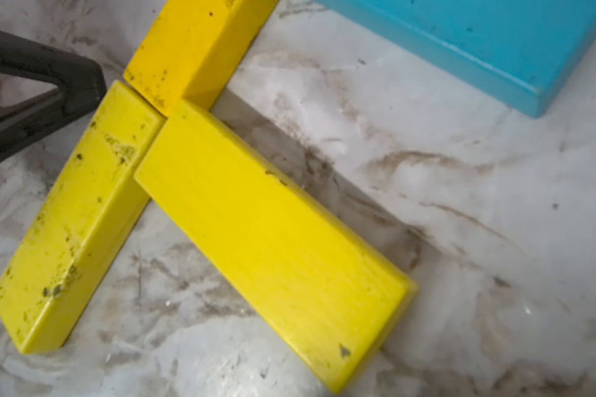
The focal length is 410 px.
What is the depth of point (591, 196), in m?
0.094
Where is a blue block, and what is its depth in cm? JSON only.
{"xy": [485, 1], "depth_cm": 9.7}
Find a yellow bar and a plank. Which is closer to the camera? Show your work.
Yellow bar: pixel (313, 277), depth: about 10.1 cm
Plank: pixel (96, 200), depth: about 13.7 cm
Comparison: 10.1 < 13.7
Closer to the camera: yellow bar
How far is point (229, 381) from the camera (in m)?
0.121
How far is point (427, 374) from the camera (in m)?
0.100
